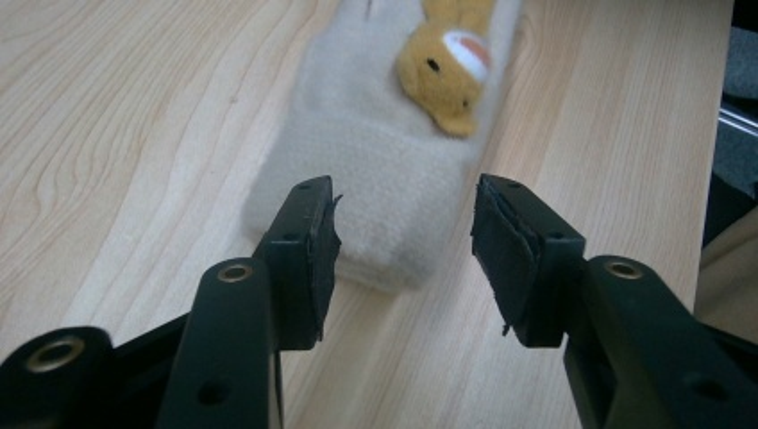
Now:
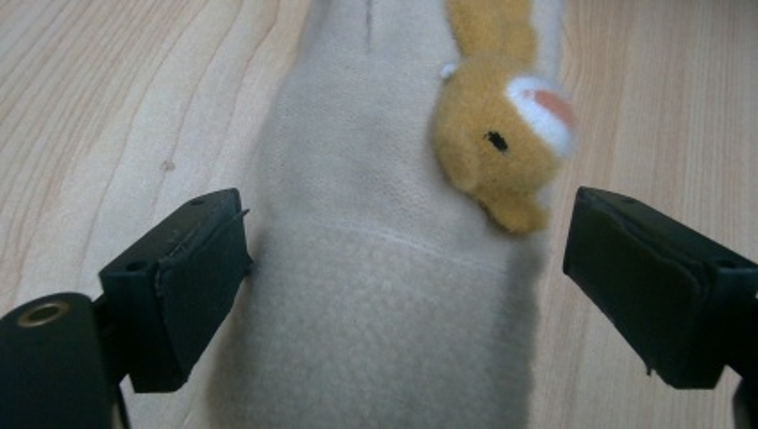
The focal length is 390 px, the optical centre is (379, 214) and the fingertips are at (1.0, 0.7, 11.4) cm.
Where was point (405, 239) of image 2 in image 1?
[374, 124]
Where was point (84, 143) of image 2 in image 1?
[183, 83]
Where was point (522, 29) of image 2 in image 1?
[478, 13]
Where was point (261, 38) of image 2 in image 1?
[303, 24]
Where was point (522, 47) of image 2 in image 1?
[473, 24]
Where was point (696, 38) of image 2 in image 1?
[643, 35]
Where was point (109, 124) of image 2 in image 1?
[199, 71]
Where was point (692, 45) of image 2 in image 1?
[639, 40]
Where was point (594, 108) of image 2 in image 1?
[547, 80]
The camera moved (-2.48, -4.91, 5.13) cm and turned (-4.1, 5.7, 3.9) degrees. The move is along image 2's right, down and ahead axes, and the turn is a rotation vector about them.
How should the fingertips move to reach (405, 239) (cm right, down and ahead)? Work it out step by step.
In image 1: (374, 124)
Lens distortion: small
Corrected for the turn = (374, 124) rotated by (4.1, -5.7, -3.9) degrees = (327, 95)
Shift in y = 95 - 239 = -144 px
Pixels from centre = 95 - 214 = -119 px
Depth = (focal length · move down - pixels from centre · move ahead) / shift = (390 · (-4.91) - (-119) · 5.13) / (-144) = (-1914.9 - (-610.47)) / (-144) = -1304.43 / (-144) = 9.1 cm
Right of the camera = (x - centre x) · depth / focal length = (405 - 379) · 9.1 / 390 = 0.6 cm
Down from the camera = (y - centre y) · depth / focal length = (239 - 214) · 9.1 / 390 = 0.6 cm
Offset = (right, down, depth) - fingertips = (0.6, 0.6, 9.1) - (1.0, 0.7, 11.4) = (-0.4, -0.1, -2.3) cm
Between the fingers? yes
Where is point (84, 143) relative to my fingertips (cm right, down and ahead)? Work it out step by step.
In image 1: (183, 83)
Lens distortion: small
Corrected for the turn = (183, 83) rotated by (4.1, -5.7, -3.9) degrees = (115, 59)
Shift in y = 59 - 143 = -84 px
Pixels from centre = 59 - 214 = -155 px
Depth = (focal length · move down - pixels from centre · move ahead) / shift = (390 · (-4.91) - (-155) · 5.13) / (-84) = (-1914.9 - (-795.15)) / (-84) = -1119.75 / (-84) = 13.3 cm
Right of the camera ≈ -10.2 cm
Down from the camera ≈ -2.5 cm
Offset = (right, down, depth) - fingertips = (-10.2, -2.5, 13.3) - (1.0, 0.7, 11.4) = (-11.2, -3.2, 1.9) cm
Between the fingers? no
